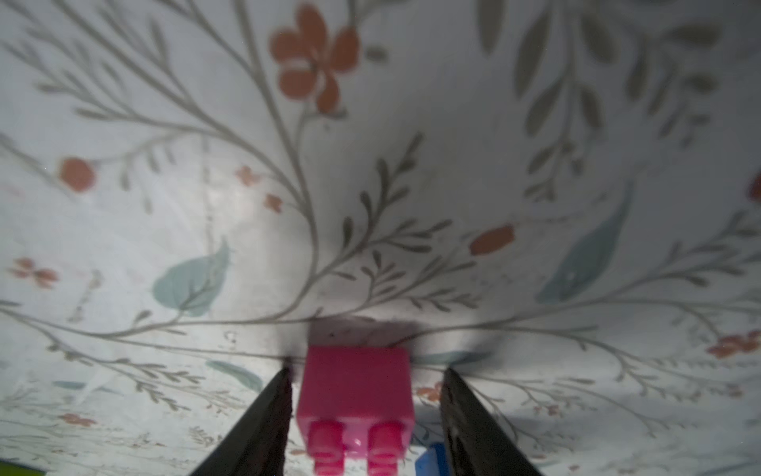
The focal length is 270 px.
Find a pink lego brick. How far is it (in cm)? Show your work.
Pixel: (355, 413)
Endpoints: (297, 411), (413, 411)
Size in pixels = 413 - 297 = 116 px
Real size ≈ 3.1 cm
Distance from the camera = focal length × real size / size in pixels = 270 × 3.1 / 116 = 7.2 cm
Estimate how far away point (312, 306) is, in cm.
7.3
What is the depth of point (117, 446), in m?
0.141
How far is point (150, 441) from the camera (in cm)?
13.6
